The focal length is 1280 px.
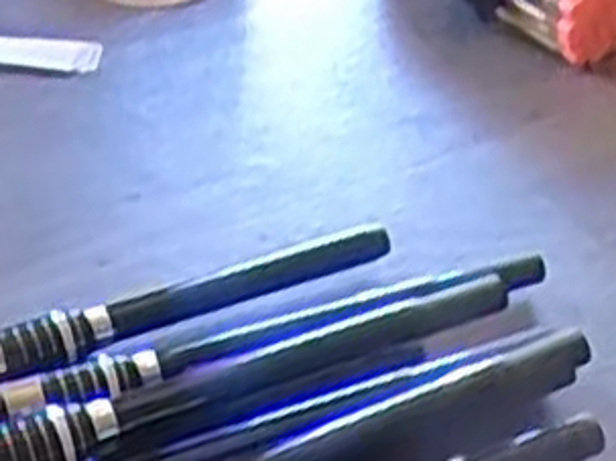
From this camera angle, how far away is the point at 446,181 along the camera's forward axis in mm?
784

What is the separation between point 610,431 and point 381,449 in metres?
0.117

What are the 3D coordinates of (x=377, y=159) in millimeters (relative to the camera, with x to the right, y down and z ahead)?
(42, -43, 791)

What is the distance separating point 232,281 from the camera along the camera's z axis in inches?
26.22

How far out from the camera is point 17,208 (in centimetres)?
71.5

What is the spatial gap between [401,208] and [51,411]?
0.942 feet

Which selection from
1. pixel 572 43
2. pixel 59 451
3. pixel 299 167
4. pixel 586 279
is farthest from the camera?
pixel 572 43

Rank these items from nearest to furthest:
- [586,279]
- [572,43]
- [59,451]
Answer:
[59,451], [586,279], [572,43]

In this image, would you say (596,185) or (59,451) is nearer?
(59,451)

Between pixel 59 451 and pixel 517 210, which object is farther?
pixel 517 210

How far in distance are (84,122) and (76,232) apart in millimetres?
110

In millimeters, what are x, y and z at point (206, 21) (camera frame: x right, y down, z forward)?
(-71, -147, 899)

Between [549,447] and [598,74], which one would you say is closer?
[549,447]

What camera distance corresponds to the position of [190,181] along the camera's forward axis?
0.757m

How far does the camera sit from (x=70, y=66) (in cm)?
85.7

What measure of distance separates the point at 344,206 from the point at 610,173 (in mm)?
167

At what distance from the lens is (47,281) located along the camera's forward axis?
67.8 centimetres

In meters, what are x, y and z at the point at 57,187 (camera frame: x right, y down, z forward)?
(-0.145, -0.025, 0.736)

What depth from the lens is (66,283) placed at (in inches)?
26.73

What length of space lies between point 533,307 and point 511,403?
10.0cm

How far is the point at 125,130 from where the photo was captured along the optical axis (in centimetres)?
79.1

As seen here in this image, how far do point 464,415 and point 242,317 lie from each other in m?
0.133

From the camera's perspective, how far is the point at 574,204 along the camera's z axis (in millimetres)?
771
